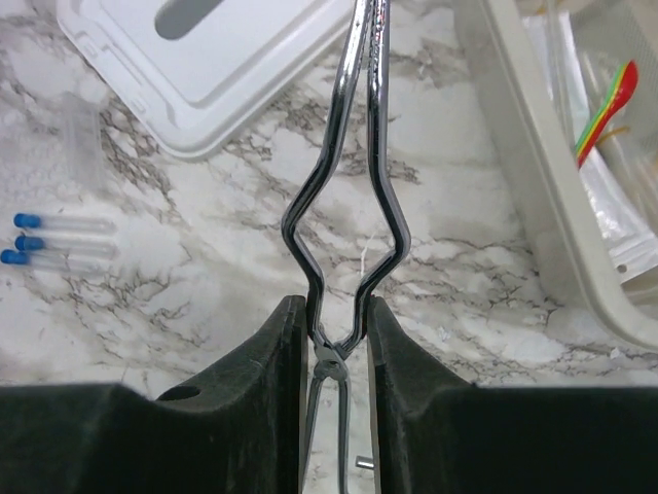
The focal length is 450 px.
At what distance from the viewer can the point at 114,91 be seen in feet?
1.291

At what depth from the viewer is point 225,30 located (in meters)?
0.379

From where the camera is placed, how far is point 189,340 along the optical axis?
35.7 cm

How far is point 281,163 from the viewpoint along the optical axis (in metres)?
0.368

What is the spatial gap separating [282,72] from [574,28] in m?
0.235

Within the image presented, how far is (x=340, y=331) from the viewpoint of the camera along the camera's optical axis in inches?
13.34

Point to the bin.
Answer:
(533,206)

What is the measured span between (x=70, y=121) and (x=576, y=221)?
1.352 feet

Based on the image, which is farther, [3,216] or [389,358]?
[3,216]

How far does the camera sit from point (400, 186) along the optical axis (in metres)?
0.349

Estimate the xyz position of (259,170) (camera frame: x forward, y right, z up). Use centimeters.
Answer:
(37.0, -5.6, 6.3)

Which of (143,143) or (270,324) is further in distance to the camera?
(143,143)

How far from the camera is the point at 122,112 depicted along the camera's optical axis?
0.399 meters

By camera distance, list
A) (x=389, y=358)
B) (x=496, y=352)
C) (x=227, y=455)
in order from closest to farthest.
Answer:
1. (x=227, y=455)
2. (x=389, y=358)
3. (x=496, y=352)

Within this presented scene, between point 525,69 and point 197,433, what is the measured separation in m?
0.211

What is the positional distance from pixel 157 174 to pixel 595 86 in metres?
0.359

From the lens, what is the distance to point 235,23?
1.243 feet

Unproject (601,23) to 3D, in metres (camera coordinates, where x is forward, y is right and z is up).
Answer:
(0.336, 0.214, 0.176)
